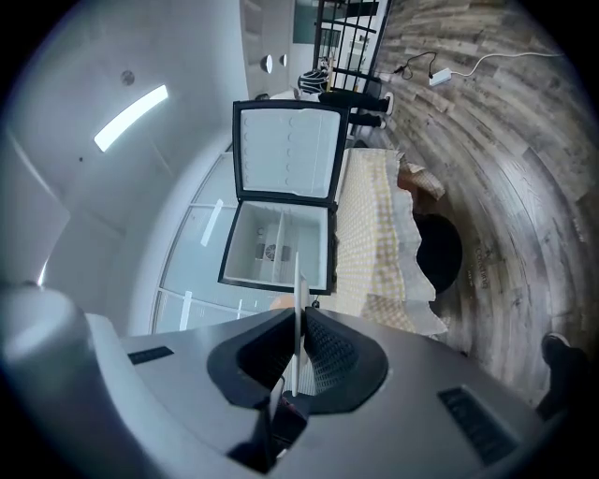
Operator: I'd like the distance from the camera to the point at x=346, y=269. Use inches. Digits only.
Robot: 18.2
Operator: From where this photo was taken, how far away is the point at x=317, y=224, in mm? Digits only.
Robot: 814
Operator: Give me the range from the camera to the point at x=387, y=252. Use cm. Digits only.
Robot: 29.4
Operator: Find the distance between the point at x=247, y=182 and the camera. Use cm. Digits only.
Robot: 60.0
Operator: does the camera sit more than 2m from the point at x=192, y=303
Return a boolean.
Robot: False
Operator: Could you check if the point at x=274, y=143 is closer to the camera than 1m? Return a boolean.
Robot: True
